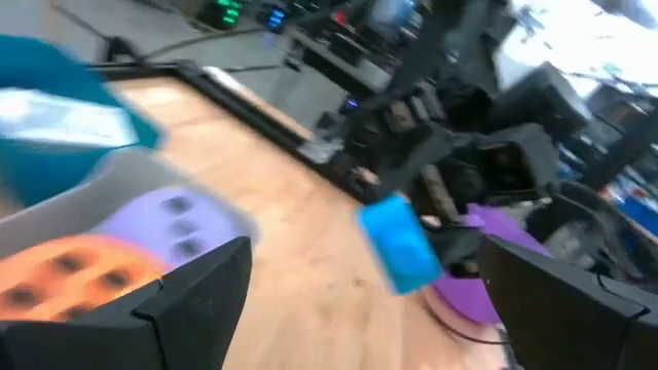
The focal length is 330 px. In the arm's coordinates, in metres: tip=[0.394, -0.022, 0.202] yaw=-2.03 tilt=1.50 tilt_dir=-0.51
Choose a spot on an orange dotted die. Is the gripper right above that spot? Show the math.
Orange dotted die: at (74, 272)
Going straight down, the gripper lands: below the picture
Error right in the picture ~ -0.096 m
Error up in the picture ~ 0.045 m
Picture right, in the arm's axes = (cos(yaw), sin(yaw)) = (cos(-2.03), sin(-2.03)) = (-0.443, -0.896)
Picture up, in the arm's axes = (-sin(yaw), cos(yaw)) = (0.896, -0.443)
Move = error right * picture right + error up * picture up = -0.096 * (-0.443, -0.896) + 0.045 * (0.896, -0.443) = (0.083, 0.066) m
Target = tip + move = (0.394, -0.022) + (0.083, 0.066) = (0.477, 0.044) m
Distance to move = sqrt(0.083**2 + 0.066**2) = 0.106 m
Lined up (within 0.02 m)? 0.106 >= 0.02, so no
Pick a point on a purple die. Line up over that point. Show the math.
Purple die: at (172, 221)
Going straight down, the gripper lands: below the picture
Error right in the picture ~ -0.075 m
Error up in the picture ~ 0.113 m
Picture right, in the arm's axes = (cos(yaw), sin(yaw)) = (cos(-2.03), sin(-2.03)) = (-0.443, -0.896)
Picture up, in the arm's axes = (-sin(yaw), cos(yaw)) = (0.896, -0.443)
Move = error right * picture right + error up * picture up = -0.075 * (-0.443, -0.896) + 0.113 * (0.896, -0.443) = (0.134, 0.017) m
Target = tip + move = (0.394, -0.022) + (0.134, 0.017) = (0.528, -0.005) m
Distance to move = sqrt(0.134**2 + 0.017**2) = 0.135 m
Lined up to begin with (within 0.02 m)? 0.135 >= 0.02, so no
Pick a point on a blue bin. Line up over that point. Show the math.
Blue bin: at (44, 169)
Going straight down, the gripper lands: below the picture
Error right in the picture ~ -0.180 m
Error up in the picture ~ 0.143 m
Picture right, in the arm's axes = (cos(yaw), sin(yaw)) = (cos(-2.03), sin(-2.03)) = (-0.443, -0.896)
Picture up, in the arm's axes = (-sin(yaw), cos(yaw)) = (0.896, -0.443)
Move = error right * picture right + error up * picture up = -0.180 * (-0.443, -0.896) + 0.143 * (0.896, -0.443) = (0.208, 0.098) m
Target = tip + move = (0.394, -0.022) + (0.208, 0.098) = (0.602, 0.076) m
Distance to move = sqrt(0.208**2 + 0.098**2) = 0.230 m
Lined up to begin with (within 0.02 m)? 0.230 >= 0.02, so no
